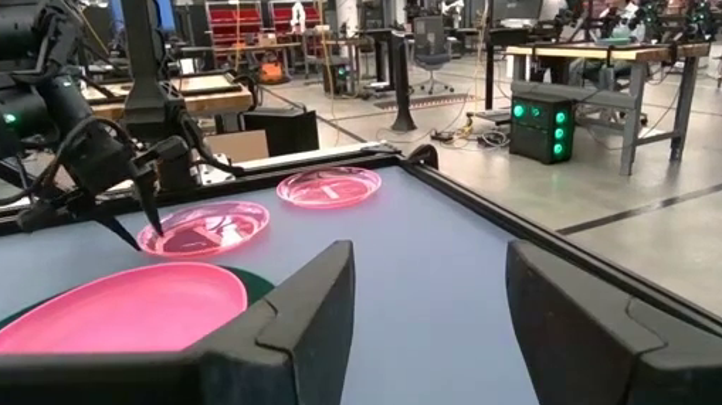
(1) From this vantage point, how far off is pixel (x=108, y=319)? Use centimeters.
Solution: Close to 38.9 cm.
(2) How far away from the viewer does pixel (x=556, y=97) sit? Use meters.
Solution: About 3.300 m.
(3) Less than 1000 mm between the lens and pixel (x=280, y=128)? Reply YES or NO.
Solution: NO
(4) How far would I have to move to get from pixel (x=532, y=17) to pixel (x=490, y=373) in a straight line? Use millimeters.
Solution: Roughly 3565 mm.
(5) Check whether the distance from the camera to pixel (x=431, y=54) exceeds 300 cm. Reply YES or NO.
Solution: YES
